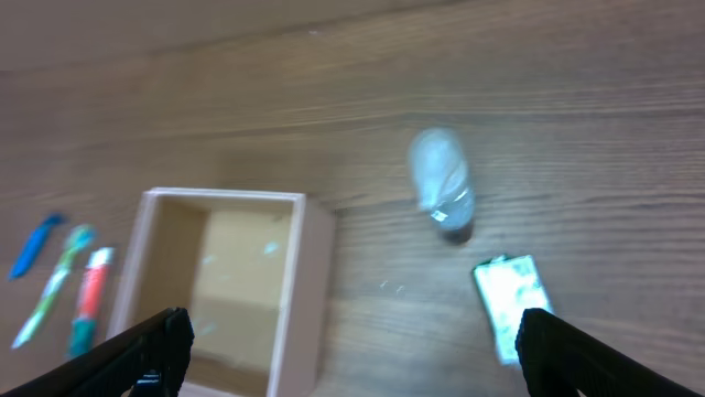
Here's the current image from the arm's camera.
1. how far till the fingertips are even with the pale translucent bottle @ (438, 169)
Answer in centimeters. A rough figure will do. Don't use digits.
sixteen centimetres
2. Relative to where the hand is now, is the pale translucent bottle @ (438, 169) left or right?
right
